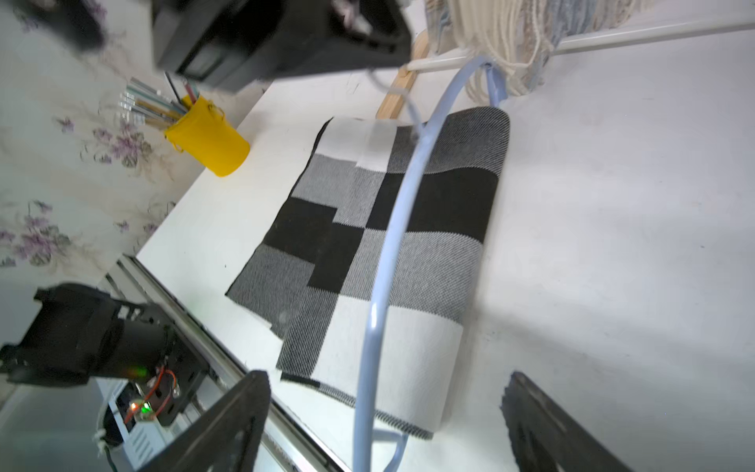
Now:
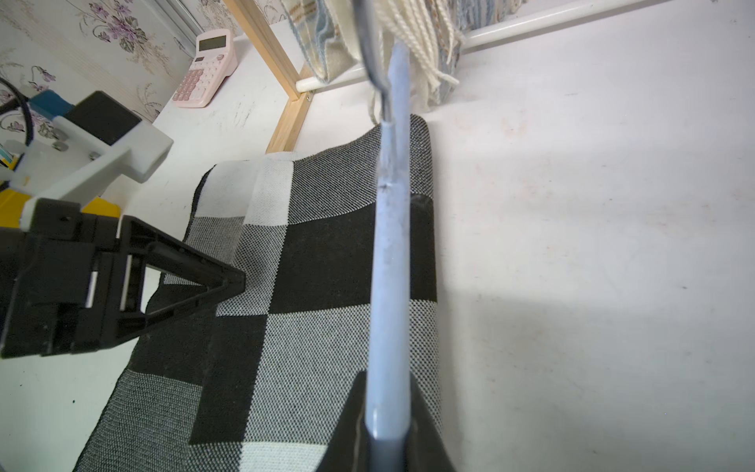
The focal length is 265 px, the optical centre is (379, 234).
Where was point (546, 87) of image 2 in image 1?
[625, 91]
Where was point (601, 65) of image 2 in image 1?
[679, 78]
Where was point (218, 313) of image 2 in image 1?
[334, 220]
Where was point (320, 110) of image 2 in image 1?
[422, 88]
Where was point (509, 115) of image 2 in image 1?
[587, 110]
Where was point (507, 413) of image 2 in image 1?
[541, 306]
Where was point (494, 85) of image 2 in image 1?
[579, 85]
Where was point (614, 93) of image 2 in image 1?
[685, 102]
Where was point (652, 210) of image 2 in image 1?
[689, 193]
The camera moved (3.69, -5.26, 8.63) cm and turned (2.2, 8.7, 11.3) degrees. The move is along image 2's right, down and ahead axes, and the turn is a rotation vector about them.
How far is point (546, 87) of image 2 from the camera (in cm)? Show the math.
In image 1: (625, 91)
Lens distortion: small, but non-square pixels can throw off triangulation
Depth ≈ 22.7 cm
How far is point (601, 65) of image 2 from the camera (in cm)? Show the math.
In image 1: (679, 78)
Lens distortion: small, but non-square pixels can throw off triangulation
Depth ≈ 21.7 cm
